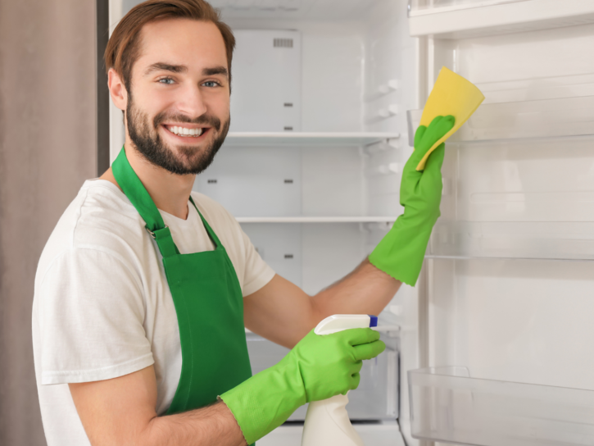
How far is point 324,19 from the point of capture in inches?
71.6

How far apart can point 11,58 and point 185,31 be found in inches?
28.6

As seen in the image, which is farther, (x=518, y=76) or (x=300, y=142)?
(x=300, y=142)

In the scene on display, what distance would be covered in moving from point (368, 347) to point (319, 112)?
1.03 m

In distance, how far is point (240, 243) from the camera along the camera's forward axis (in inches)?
51.7

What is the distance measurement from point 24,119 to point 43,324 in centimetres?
86

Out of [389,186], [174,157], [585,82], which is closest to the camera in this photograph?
[174,157]

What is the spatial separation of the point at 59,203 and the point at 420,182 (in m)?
0.95

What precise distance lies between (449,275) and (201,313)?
27.5 inches

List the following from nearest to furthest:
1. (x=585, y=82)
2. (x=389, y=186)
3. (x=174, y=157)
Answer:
(x=174, y=157) < (x=585, y=82) < (x=389, y=186)

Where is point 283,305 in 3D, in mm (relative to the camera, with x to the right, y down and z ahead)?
(-31, 194, 1347)

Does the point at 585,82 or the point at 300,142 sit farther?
the point at 300,142

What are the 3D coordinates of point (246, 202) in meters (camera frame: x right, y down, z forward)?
(-0.16, -0.06, 1.84)

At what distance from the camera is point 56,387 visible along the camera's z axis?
95 centimetres

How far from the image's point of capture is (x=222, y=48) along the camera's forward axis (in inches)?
44.1

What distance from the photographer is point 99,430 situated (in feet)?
2.75

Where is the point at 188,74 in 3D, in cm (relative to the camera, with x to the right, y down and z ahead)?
(-20, -27, 105)

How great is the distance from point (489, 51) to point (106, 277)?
101 centimetres

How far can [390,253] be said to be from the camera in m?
1.36

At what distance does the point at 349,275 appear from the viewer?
56.1 inches

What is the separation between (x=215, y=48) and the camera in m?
1.09

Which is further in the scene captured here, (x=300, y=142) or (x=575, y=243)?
(x=300, y=142)

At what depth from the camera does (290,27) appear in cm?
184
